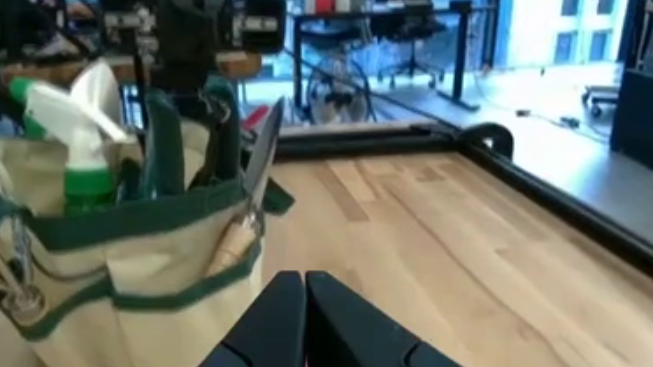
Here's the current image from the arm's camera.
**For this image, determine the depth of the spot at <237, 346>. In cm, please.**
Looks like 7.2 cm.

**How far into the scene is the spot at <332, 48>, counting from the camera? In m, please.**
4.071 m, roughly.

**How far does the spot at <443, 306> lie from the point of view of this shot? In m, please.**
The spot at <443, 306> sits about 0.444 m away.

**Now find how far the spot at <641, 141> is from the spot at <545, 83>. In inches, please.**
52.6 in or so.

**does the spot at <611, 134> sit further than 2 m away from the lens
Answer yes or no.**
yes

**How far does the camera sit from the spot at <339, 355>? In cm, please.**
The spot at <339, 355> sits about 8.0 cm away.

